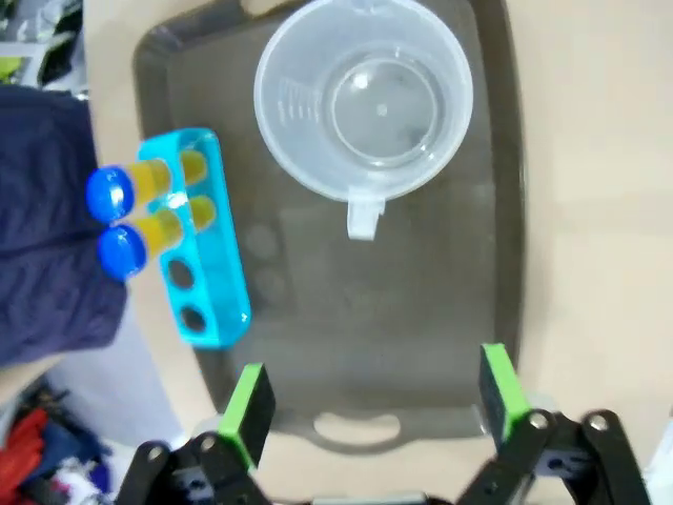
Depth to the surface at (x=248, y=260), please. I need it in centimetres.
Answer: About 32.0 centimetres.
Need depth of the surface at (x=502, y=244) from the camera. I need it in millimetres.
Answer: About 268 millimetres.
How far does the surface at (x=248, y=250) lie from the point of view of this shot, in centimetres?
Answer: About 31.7 centimetres.
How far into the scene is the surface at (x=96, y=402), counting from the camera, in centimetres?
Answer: About 198.2 centimetres.
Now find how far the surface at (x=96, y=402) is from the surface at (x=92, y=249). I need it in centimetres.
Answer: About 223.9 centimetres.
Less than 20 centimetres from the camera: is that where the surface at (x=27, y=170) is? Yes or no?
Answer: No.
